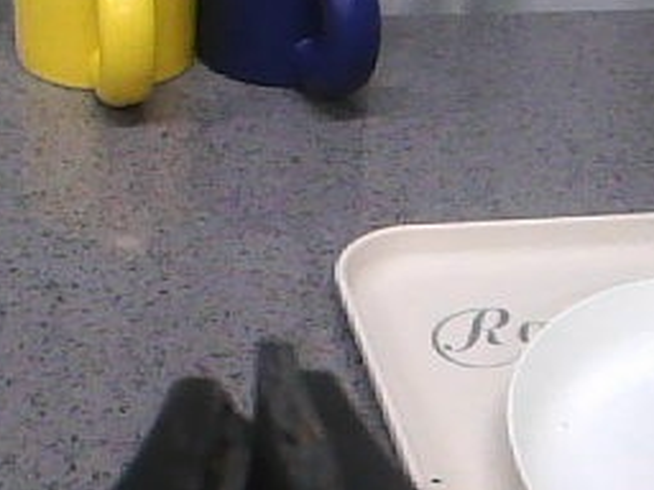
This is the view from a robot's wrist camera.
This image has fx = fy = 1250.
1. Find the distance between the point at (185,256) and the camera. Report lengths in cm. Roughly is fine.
Its depth is about 46 centimetres.
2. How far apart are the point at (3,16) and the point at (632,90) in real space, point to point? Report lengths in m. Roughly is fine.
About 0.32 metres apart.
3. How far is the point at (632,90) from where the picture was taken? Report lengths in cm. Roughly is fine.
61 centimetres, roughly.
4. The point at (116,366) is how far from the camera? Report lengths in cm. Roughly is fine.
Roughly 40 centimetres.
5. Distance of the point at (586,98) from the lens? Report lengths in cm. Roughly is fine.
Depth: 60 centimetres.
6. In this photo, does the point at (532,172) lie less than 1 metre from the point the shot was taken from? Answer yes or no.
yes
